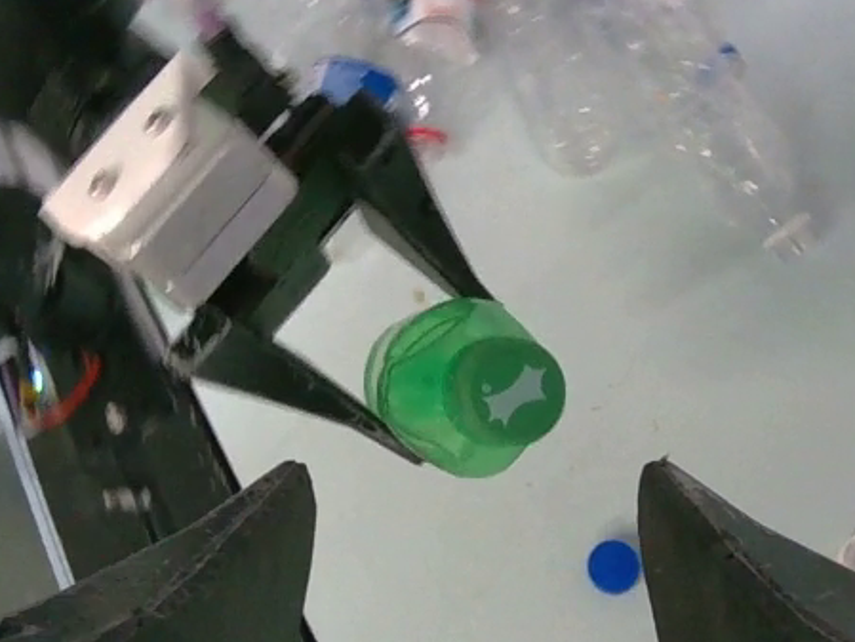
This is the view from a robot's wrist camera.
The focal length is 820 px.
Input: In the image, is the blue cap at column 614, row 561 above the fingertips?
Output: No.
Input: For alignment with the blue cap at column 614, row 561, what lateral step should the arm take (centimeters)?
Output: Right 7.9 cm.
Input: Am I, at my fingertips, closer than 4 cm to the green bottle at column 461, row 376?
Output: No.
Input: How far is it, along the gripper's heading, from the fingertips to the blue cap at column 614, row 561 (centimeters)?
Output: Approx. 13.4 cm.
